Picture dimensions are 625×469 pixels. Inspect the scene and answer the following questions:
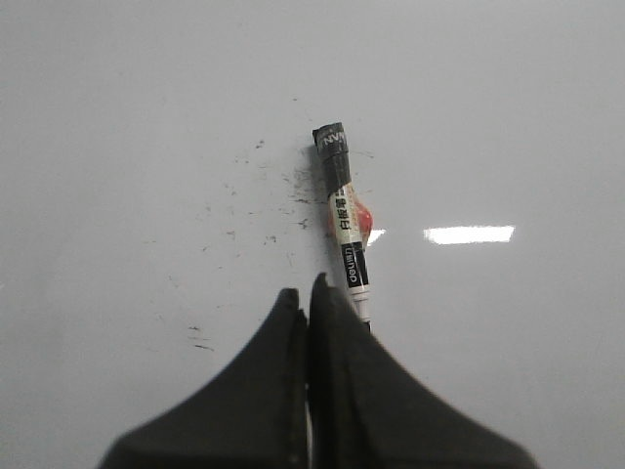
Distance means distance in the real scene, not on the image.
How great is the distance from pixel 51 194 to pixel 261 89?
167 mm

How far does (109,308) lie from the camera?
337 millimetres

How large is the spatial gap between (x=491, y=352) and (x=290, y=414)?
0.298m

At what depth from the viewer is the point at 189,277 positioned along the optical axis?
0.335 metres

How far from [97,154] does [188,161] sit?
2.58 inches

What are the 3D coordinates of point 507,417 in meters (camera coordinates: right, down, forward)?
(0.130, 0.137, 0.324)

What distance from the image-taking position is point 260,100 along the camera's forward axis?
34.5 cm

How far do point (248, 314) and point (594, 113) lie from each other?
286 mm

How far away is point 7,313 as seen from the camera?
344 mm

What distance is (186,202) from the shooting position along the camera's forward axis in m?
0.340

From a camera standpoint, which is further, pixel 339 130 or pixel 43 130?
pixel 43 130

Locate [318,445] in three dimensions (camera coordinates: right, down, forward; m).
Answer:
(0.001, 0.040, 0.083)

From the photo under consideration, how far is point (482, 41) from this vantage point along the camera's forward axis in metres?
0.350

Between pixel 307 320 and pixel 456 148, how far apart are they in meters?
0.259

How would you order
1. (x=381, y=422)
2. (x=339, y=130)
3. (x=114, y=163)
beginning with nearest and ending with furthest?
(x=381, y=422), (x=339, y=130), (x=114, y=163)

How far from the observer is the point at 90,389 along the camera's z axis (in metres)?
0.336

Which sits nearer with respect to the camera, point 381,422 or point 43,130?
point 381,422

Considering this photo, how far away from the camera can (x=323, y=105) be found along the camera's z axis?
346mm

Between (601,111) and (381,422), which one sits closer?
(381,422)

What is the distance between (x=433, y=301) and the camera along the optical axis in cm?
33.4

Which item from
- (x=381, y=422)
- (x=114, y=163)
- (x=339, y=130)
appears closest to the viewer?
(x=381, y=422)

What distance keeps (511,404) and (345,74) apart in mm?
255

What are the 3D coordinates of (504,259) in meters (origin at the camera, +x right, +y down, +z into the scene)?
(0.134, 0.033, 0.337)
